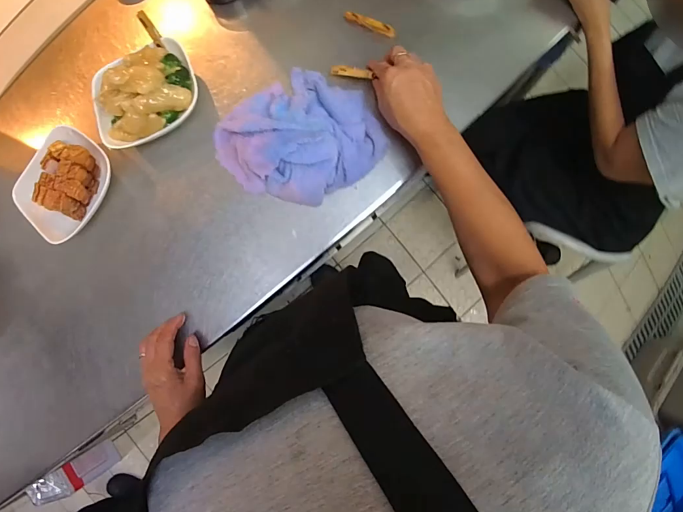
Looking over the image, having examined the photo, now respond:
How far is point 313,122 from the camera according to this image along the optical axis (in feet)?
1.537

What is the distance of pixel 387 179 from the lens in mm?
491

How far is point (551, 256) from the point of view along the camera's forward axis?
104.6 cm

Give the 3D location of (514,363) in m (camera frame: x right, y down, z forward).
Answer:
(0.101, 0.059, 0.208)

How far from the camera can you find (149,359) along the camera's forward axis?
0.415 m

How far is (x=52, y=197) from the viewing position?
0.425m

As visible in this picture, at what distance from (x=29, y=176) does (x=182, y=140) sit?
238mm

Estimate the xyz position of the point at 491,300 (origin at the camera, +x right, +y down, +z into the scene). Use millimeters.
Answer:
(160, 45, 401)

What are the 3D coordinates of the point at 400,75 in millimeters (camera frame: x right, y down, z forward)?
(75, -200, 418)

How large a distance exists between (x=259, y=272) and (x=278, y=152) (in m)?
0.146

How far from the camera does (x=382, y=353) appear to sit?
9.47 inches

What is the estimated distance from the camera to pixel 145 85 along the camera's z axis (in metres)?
0.412

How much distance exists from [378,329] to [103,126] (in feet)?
1.481

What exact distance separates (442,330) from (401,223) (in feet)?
3.543

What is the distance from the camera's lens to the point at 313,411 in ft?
0.739

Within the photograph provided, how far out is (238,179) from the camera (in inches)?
19.03

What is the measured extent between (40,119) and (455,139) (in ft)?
2.055

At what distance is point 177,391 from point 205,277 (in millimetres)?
149
